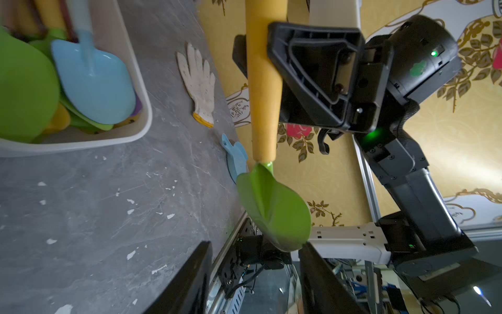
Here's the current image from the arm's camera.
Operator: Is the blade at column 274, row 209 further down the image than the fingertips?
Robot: no
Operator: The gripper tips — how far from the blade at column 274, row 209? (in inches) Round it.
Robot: 2
